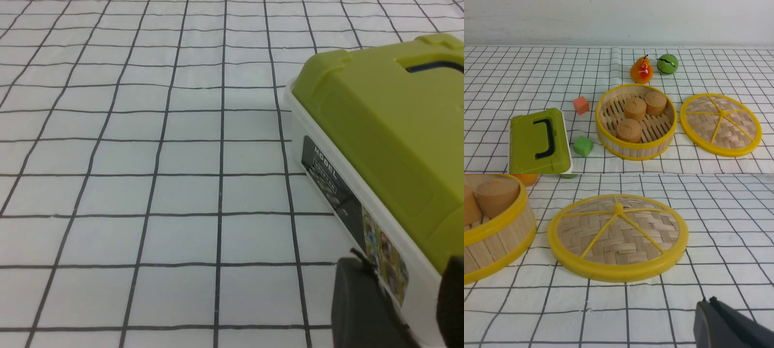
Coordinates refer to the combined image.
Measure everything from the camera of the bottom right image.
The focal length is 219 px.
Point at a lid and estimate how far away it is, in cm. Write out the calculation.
Position in the image: (619, 239)
Endpoints: (547, 238), (688, 238)
Apparent size = 688 - 547 = 141 px
Real size ≈ 20.8 cm
Distance from the camera = focal length · real size / apparent size = 219 · 20.8 / 141 = 32.3 cm
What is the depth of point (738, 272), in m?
0.30
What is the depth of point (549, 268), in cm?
30.7
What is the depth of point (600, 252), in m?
0.30
